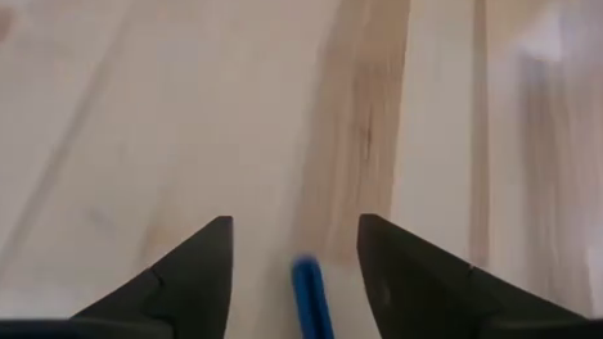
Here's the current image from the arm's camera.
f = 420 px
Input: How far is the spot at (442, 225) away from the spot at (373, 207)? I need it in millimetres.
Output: It comes to 32 mm.
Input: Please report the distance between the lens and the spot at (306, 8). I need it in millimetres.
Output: Looks like 223 mm.
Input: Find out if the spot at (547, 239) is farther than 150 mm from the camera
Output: yes
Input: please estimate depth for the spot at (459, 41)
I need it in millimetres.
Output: About 240 mm from the camera.
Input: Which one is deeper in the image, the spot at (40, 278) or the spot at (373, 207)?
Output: It's the spot at (373, 207).
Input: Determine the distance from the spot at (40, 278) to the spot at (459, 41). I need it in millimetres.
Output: I'd say 234 mm.
